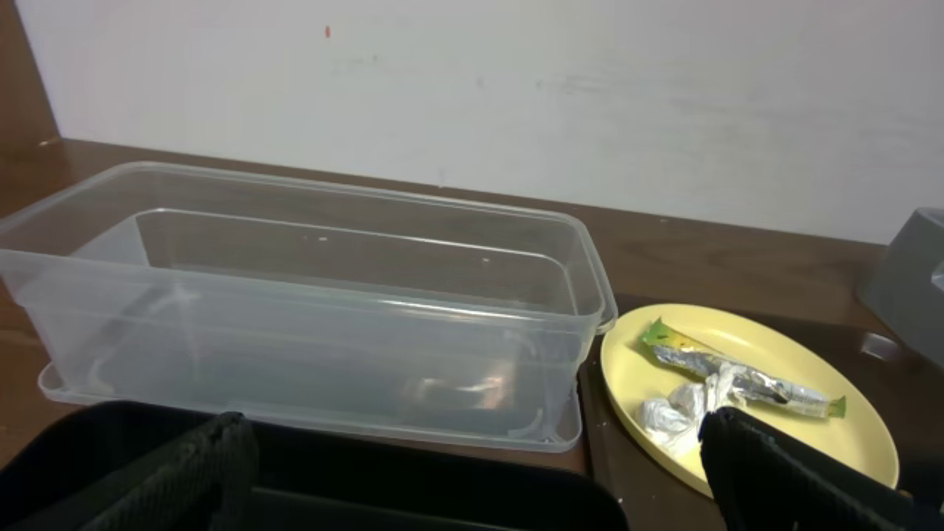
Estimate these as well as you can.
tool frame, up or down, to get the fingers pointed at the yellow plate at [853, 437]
Down.

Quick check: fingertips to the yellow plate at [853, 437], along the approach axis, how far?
16.0cm.

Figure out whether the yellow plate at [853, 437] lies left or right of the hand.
Right.

